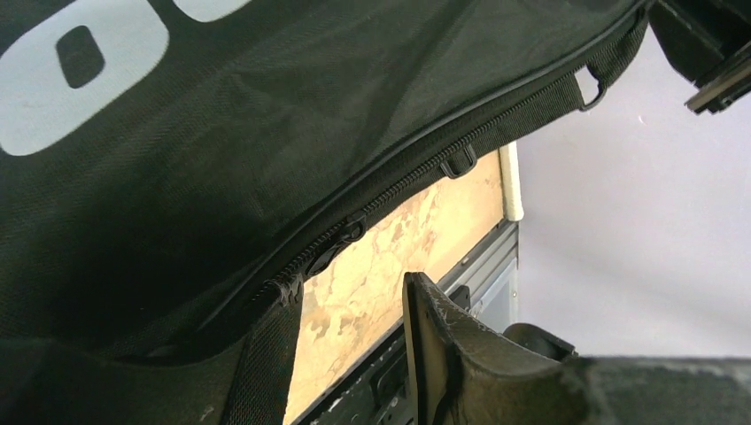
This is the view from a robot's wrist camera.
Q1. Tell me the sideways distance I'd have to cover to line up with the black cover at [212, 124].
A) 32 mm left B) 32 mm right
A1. A)

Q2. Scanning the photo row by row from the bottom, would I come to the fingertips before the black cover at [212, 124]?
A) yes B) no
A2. A)

